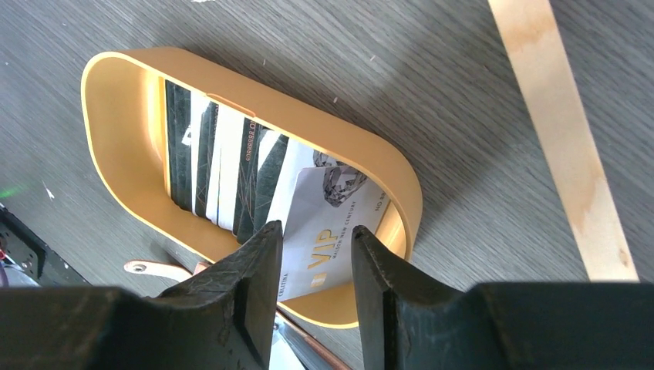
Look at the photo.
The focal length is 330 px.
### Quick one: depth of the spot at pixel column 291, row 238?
about 158 millimetres

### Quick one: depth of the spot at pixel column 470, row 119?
about 144 millimetres

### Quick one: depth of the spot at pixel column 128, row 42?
about 204 millimetres

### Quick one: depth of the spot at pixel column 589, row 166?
about 94 millimetres

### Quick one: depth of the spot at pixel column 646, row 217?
about 132 millimetres

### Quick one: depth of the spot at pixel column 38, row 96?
about 270 millimetres

